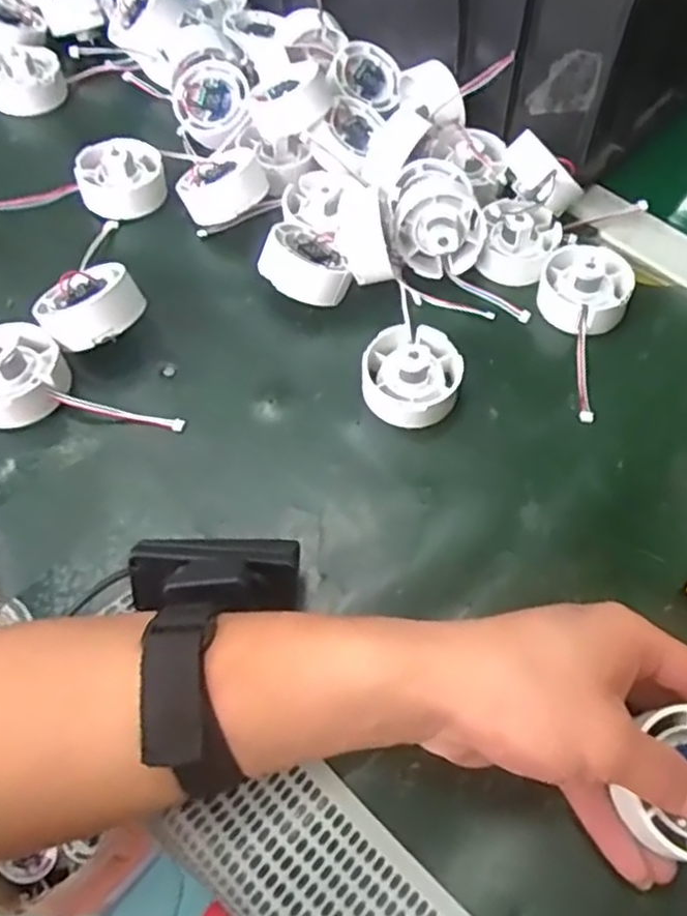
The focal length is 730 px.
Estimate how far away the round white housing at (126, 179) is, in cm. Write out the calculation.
Edges: (75, 179), (166, 179)
Actual size: about 6.0 cm
Size in the image = 166 - 75 = 91 px
Distance = focal length * actual size / size in the image = 730 * 6.0 / 91 = 48.1 cm
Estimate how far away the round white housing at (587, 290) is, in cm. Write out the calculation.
Edges: (537, 289), (634, 289)
Actual size: about 5.9 cm
Size in the image = 634 - 537 = 97 px
Distance = focal length * actual size / size in the image = 730 * 5.9 / 97 = 44.4 cm
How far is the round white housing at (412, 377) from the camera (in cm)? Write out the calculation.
Edges: (421, 324), (421, 429)
Actual size: about 5.9 cm
Size in the image = 429 - 324 = 105 px
Distance = focal length * actual size / size in the image = 730 * 5.9 / 105 = 41.0 cm
